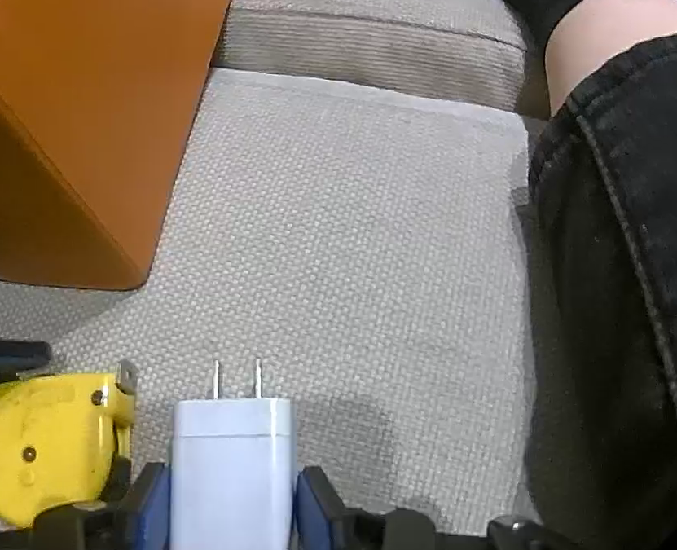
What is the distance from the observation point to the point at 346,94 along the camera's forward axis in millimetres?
266

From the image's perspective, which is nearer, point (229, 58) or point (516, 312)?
point (516, 312)

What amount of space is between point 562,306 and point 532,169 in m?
0.048

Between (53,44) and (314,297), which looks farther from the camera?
(314,297)

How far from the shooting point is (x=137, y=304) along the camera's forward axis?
20.6 centimetres

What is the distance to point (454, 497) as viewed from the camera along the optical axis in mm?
169

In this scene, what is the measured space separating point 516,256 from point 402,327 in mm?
50

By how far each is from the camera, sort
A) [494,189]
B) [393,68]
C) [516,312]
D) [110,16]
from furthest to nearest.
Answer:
[393,68], [494,189], [516,312], [110,16]

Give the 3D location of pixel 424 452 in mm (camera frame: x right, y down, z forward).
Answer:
(27, 53, 177)

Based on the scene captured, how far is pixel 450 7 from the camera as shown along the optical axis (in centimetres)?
27.9

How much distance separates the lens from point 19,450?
0.157 metres

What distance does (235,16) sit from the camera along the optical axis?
282mm

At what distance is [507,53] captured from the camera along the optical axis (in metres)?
0.270

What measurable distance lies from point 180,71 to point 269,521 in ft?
0.568

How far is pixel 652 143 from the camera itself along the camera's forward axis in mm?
151

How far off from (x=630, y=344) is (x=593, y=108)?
7.8 centimetres

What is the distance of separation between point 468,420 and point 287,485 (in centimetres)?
7.1

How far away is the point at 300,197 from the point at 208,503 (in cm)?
12.7

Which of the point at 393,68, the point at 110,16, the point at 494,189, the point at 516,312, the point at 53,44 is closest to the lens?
the point at 53,44

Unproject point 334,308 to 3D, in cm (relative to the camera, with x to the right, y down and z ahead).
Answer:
(-0.1, 1.1, 20.3)

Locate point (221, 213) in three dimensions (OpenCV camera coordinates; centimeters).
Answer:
(-4.3, -2.3, 22.4)

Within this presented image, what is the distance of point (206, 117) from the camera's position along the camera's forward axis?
25.2 cm
